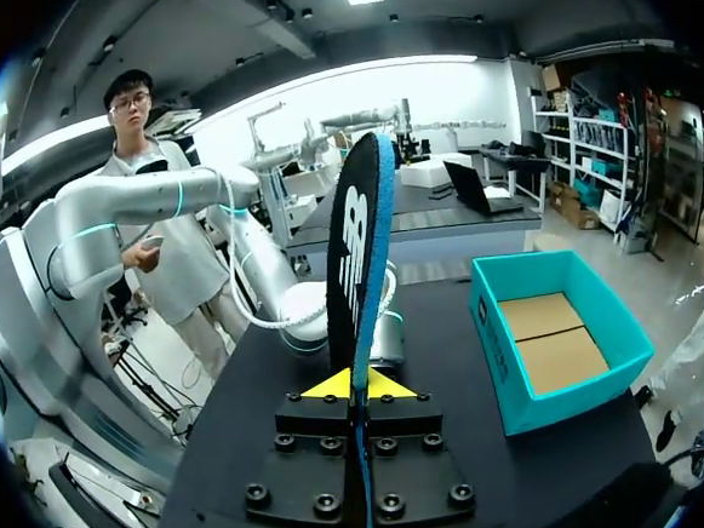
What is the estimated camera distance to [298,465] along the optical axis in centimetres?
5.5

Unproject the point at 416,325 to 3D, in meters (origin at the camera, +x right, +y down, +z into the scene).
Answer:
(0.157, 0.149, 0.598)

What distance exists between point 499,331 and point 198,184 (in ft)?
2.098

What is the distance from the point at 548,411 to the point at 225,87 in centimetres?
589.2

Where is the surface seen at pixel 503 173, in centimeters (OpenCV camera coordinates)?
(258.9, -159.6, 364.6)

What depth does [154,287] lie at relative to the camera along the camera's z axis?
0.746 m

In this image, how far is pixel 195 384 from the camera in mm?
1530

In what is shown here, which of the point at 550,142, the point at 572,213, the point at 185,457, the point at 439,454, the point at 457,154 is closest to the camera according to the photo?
the point at 439,454

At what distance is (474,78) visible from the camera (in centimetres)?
319.4

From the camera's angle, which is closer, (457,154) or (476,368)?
(476,368)

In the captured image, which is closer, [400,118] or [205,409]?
[205,409]

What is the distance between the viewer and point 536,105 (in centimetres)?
298.0

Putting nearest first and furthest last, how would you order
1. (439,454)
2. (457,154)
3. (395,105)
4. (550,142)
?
(439,454) < (395,105) < (457,154) < (550,142)

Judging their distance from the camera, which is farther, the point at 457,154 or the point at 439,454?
the point at 457,154

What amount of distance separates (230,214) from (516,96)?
4956 millimetres

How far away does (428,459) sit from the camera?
0.056 meters

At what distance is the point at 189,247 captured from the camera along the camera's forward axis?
81.2 cm

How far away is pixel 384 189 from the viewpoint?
8.3 centimetres

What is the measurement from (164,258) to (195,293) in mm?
192

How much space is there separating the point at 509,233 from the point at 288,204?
2.209 metres

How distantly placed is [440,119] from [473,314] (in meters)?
4.231

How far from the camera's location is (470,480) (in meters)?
0.254

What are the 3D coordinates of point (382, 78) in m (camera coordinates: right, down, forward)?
(0.486, -3.226, 3.527)
